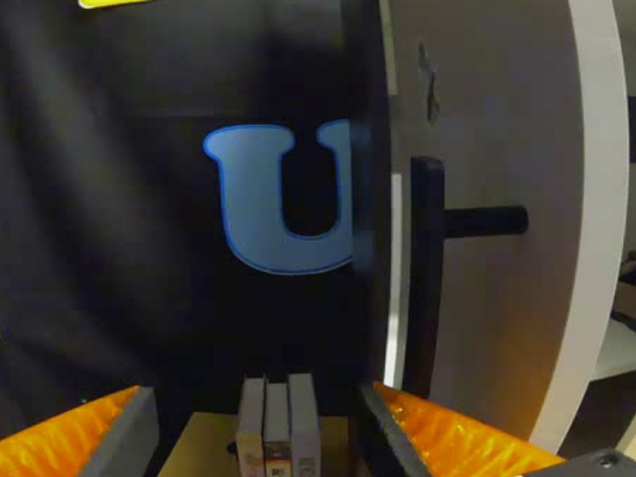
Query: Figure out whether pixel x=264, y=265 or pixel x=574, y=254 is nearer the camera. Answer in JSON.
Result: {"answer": "pixel x=574, y=254"}
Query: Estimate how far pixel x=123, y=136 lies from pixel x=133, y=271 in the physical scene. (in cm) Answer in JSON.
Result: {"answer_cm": 30.6}
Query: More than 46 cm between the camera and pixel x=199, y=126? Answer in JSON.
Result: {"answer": true}
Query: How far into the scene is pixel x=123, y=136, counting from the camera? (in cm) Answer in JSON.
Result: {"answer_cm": 79.4}
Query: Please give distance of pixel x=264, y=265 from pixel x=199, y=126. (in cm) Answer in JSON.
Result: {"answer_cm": 33.3}
